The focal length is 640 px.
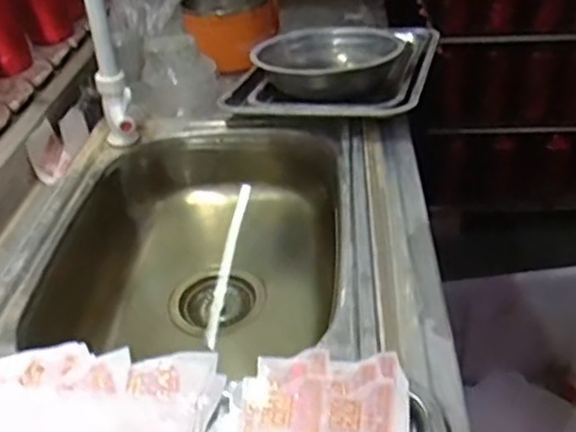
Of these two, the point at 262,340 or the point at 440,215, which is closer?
the point at 262,340

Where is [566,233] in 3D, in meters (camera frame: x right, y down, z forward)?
(0.773, 0.048, 1.740)

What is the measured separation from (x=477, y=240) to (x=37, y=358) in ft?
4.772

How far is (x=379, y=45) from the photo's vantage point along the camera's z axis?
3.077 feet

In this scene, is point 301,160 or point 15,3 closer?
point 301,160

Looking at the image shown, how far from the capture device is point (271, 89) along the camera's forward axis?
34.66 inches

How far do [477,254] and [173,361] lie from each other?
1424 mm

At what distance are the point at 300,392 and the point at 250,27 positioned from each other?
25.73 inches

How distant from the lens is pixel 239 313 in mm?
722

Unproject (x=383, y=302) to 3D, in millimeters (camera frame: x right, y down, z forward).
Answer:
(83, 75, 551)

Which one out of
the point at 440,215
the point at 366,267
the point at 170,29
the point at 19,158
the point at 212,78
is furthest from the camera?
the point at 440,215

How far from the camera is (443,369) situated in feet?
1.587

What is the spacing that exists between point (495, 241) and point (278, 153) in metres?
1.121

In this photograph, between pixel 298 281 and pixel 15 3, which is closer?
pixel 298 281

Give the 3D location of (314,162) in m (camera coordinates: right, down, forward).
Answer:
(0.034, -0.068, 0.807)

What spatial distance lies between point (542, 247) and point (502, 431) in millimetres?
710

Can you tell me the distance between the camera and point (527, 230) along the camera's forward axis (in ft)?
5.704

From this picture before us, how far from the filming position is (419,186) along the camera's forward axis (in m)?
0.682

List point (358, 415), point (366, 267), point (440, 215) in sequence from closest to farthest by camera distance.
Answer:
point (358, 415) < point (366, 267) < point (440, 215)

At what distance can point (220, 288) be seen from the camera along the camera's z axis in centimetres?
72.3

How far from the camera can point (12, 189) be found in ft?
2.524

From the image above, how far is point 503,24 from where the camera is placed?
1.417 m

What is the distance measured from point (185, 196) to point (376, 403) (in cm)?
43.9
